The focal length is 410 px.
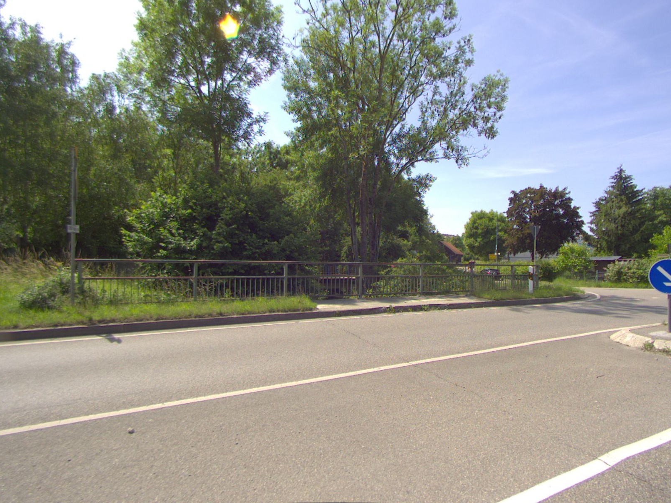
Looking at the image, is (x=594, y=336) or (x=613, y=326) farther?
(x=613, y=326)

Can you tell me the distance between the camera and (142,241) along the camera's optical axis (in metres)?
12.5

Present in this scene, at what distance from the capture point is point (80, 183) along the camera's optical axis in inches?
799

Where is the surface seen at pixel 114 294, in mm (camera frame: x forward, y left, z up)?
(8749, 4669, -875)

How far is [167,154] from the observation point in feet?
83.3

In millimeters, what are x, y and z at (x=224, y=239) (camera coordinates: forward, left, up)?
(11840, 3164, 317)

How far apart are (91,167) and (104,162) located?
9.13ft

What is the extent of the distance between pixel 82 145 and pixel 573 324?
18414 millimetres

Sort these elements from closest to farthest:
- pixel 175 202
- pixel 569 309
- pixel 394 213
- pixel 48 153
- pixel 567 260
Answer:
pixel 569 309 → pixel 175 202 → pixel 48 153 → pixel 394 213 → pixel 567 260

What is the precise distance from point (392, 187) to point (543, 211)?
47.0m

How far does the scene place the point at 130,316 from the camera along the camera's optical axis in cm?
750

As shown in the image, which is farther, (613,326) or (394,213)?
(394,213)

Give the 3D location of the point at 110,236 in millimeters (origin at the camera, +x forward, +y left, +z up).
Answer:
(20748, 11299, 723)

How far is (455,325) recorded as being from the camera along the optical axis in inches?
328

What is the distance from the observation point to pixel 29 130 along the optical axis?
16.1 metres

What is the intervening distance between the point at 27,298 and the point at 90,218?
14.6 meters

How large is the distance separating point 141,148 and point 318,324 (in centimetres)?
1726

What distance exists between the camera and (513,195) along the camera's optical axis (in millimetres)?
61126

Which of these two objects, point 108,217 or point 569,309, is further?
point 108,217

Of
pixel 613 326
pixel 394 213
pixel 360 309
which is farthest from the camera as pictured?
pixel 394 213

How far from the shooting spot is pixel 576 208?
188ft

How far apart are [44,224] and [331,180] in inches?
610

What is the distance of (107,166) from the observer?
1857 centimetres
